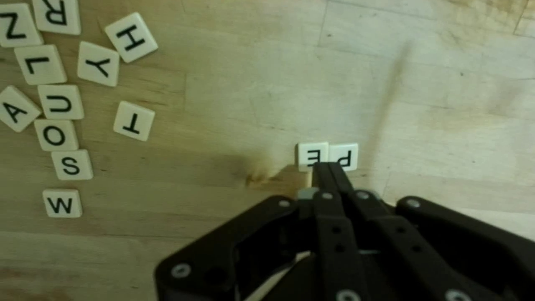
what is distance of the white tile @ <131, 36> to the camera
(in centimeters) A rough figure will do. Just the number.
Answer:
15
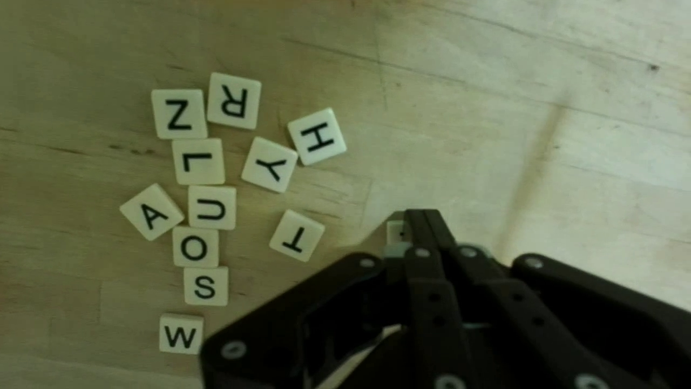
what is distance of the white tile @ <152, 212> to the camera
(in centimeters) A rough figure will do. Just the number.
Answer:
16
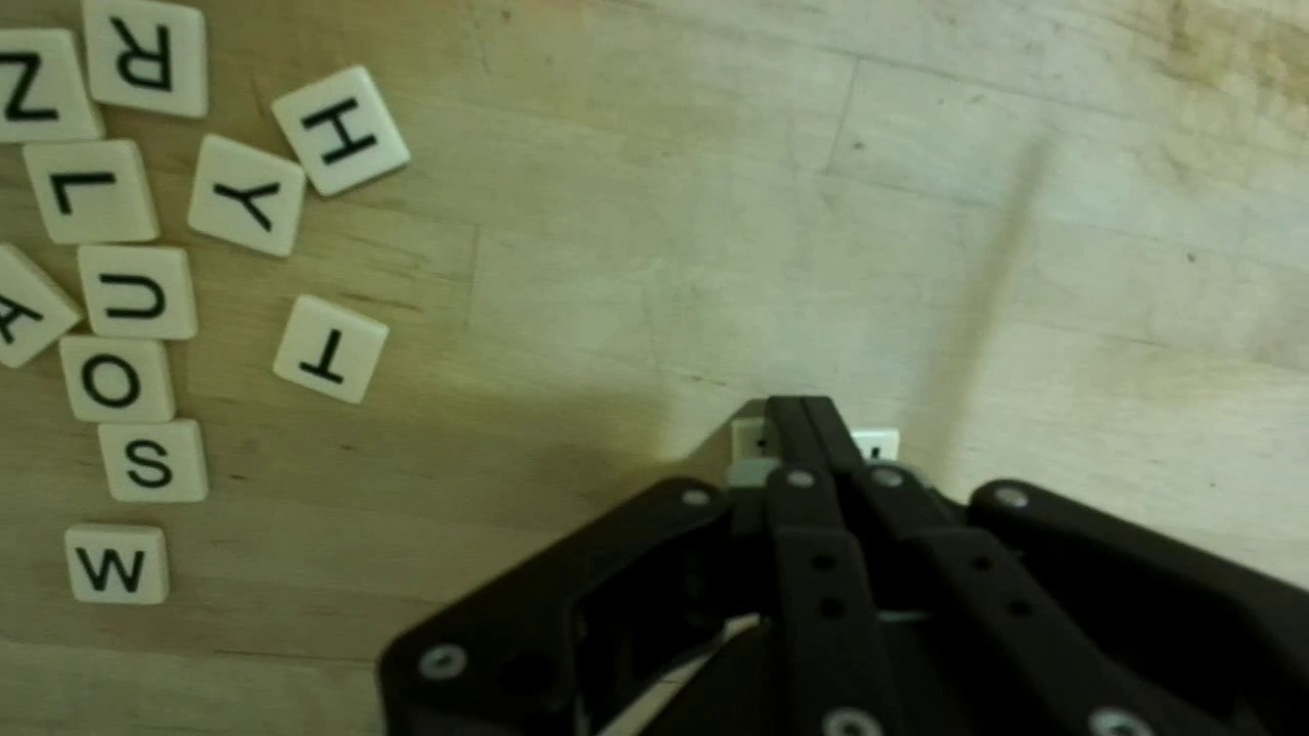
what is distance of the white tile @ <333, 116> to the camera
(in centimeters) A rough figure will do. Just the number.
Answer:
14
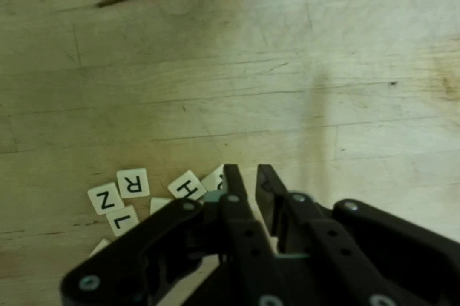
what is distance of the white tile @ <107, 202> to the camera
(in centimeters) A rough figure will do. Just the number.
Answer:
20
